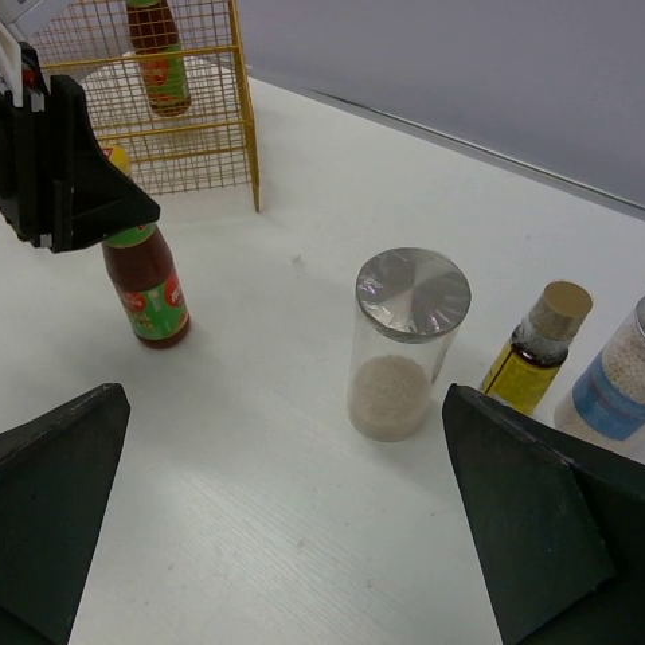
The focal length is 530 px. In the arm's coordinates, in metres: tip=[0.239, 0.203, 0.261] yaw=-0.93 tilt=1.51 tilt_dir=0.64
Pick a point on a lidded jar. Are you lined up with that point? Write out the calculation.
Lidded jar: at (411, 343)
Where the gripper would land if it went straight down: (302, 588)
Gap right in the image ≈ 0.068 m
Gap up in the image ≈ 0.103 m
Image right, in the arm's axes = (cos(yaw), sin(yaw)) = (cos(-0.93), sin(-0.93)) = (0.598, -0.802)
Image up, in the arm's axes = (-sin(yaw), cos(yaw)) = (0.802, 0.598)
Move = gap right * image right + gap up * image up = 0.068 * (0.598, -0.802) + 0.103 * (0.802, 0.598) = (0.123, 0.007) m
Goal = tip + move = (0.239, 0.203) + (0.123, 0.007) = (0.362, 0.210) m
Distance to move = sqrt(0.123^2 + 0.007^2) = 0.123 m
Lined up (within 0.02 m)? 0.123 >= 0.02, so no
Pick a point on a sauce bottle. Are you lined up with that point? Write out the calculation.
Sauce bottle: at (148, 289)
Where the gripper would land if it went straight down: (302, 588)
Gap right in the image ≈ -0.115 m
Gap up in the image ≈ 0.198 m
Image right, in the arm's axes = (cos(yaw), sin(yaw)) = (cos(-0.93), sin(-0.93)) = (0.598, -0.802)
Image up, in the arm's axes = (-sin(yaw), cos(yaw)) = (0.802, 0.598)
Move = gap right * image right + gap up * image up = -0.115 * (0.598, -0.802) + 0.198 * (0.802, 0.598) = (0.090, 0.211) m
Goal = tip + move = (0.239, 0.203) + (0.090, 0.211) = (0.329, 0.414) m
Distance to move = sqrt(0.090^2 + 0.211^2) = 0.229 m
Lined up (within 0.02 m)? 0.229 >= 0.02, so no
